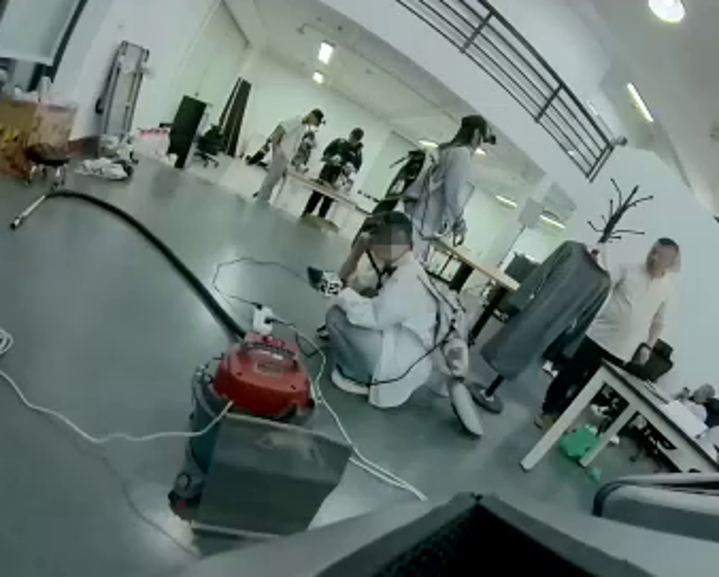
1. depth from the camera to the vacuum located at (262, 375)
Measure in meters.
Around 0.736 m.
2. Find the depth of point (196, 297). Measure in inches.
Its depth is about 68.0 in.
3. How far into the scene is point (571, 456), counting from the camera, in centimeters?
The depth is 170.6 cm.
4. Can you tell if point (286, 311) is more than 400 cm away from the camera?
No.
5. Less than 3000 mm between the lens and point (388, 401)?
Yes.
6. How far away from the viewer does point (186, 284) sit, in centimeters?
I'd say 179.6 cm.
